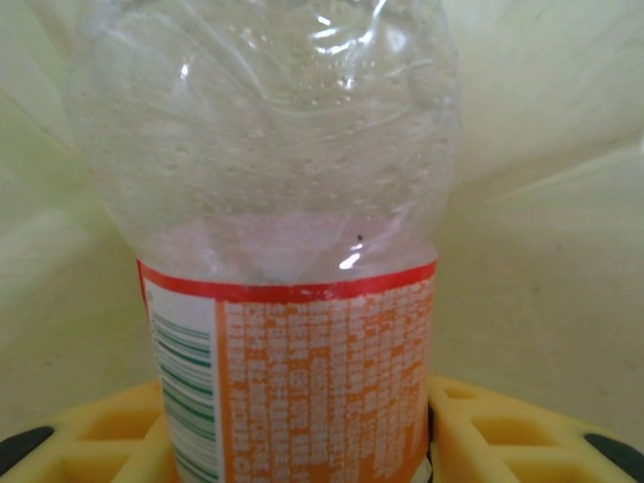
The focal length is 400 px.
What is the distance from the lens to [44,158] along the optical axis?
5.69 inches

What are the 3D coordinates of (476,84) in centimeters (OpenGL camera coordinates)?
(4.7, 4.7, -11.4)

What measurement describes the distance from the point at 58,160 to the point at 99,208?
3.8 cm

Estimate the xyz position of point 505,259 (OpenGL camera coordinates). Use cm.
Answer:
(7.9, -0.6, -16.4)

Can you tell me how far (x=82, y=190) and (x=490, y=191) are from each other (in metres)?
0.17

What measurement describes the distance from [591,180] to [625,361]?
6.2cm

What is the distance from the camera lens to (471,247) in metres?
0.18

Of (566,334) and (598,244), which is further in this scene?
(566,334)

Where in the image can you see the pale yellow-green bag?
(544, 151)

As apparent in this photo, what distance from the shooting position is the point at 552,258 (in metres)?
0.14

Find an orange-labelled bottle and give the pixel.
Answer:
(303, 252)

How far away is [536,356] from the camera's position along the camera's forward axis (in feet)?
0.55

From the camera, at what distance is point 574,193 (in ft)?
0.39

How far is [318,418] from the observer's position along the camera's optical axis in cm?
5.4

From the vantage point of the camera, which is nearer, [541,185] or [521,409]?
[521,409]

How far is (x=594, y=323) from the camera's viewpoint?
5.32 inches

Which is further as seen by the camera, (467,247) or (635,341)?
(467,247)

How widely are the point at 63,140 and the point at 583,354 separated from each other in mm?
206

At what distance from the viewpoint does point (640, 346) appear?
12.1 centimetres
